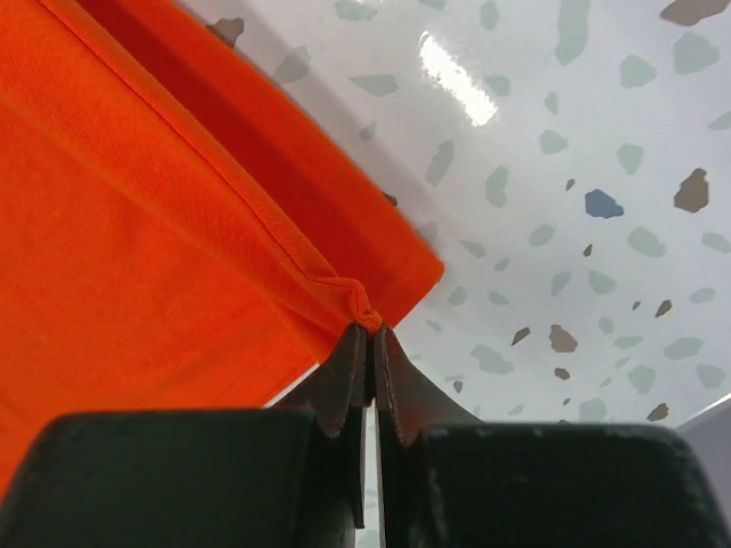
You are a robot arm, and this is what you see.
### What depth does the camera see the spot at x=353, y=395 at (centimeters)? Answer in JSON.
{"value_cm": 8.7}

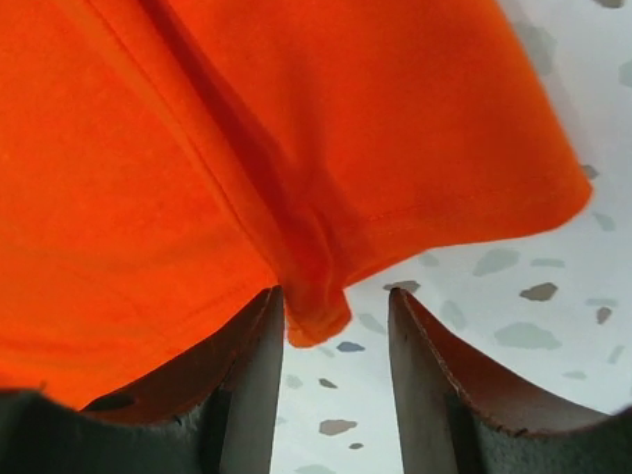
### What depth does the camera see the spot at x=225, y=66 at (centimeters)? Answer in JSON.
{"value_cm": 15.6}

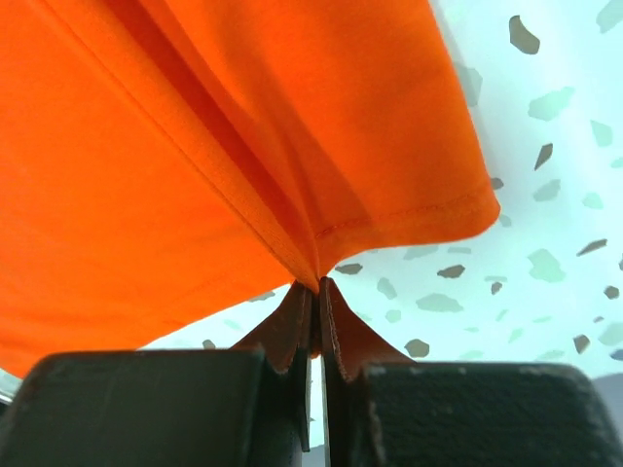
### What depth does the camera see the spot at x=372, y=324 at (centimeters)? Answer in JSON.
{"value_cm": 21.4}

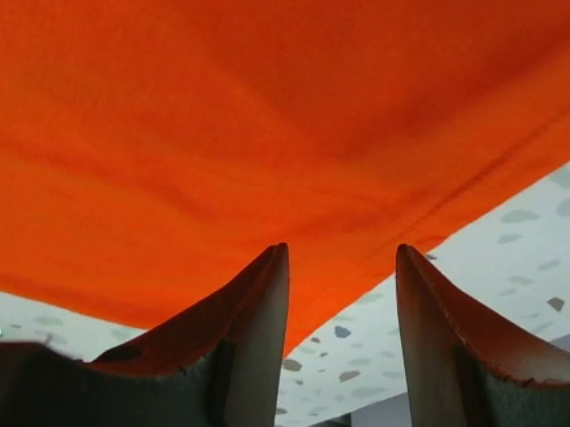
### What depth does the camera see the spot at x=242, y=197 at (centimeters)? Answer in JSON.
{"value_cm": 20.1}

